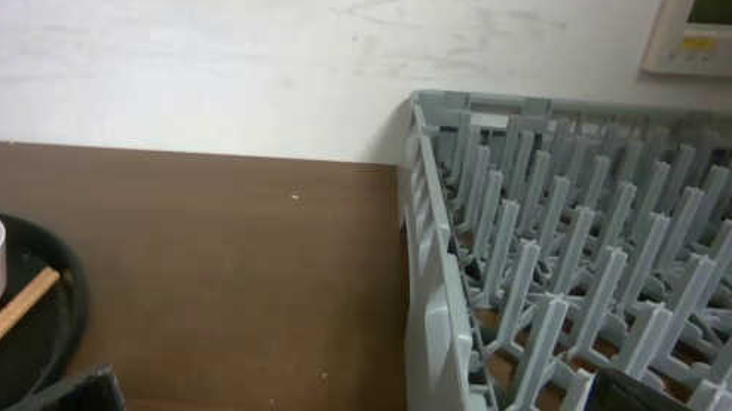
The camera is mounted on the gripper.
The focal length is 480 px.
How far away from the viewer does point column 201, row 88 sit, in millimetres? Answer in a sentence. Point column 201, row 88 appears at a camera distance of 579mm.
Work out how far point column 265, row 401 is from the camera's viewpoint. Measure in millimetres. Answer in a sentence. Relative to the camera, point column 265, row 401 sits at a depth of 293mm.
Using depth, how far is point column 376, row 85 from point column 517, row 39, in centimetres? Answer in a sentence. The vector from point column 376, row 85 to point column 517, row 39 has a length of 16.9cm.
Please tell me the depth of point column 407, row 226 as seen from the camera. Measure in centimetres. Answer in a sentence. Point column 407, row 226 is at a depth of 42.0cm.
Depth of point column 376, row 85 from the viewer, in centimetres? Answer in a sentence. Looking through the camera, point column 376, row 85 is about 58.2cm away.
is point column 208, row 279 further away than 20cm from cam yes
